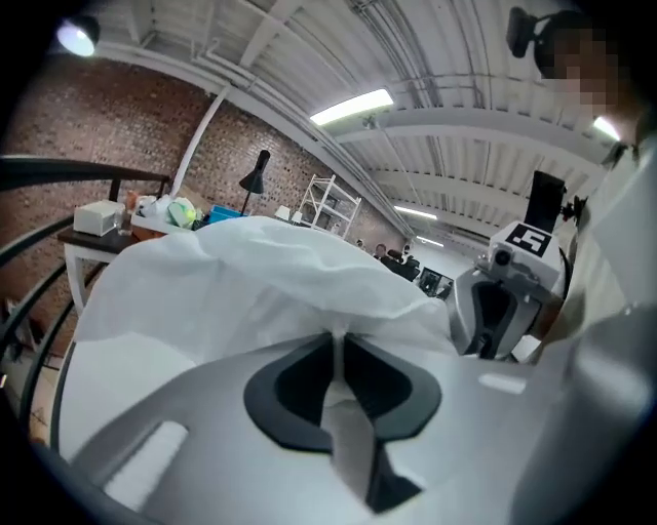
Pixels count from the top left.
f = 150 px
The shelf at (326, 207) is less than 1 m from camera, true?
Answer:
No
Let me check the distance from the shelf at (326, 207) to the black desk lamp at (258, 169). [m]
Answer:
Around 2.25 m
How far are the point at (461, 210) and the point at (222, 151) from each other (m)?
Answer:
Around 5.31 m
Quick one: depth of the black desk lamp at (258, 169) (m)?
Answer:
Around 0.60 m
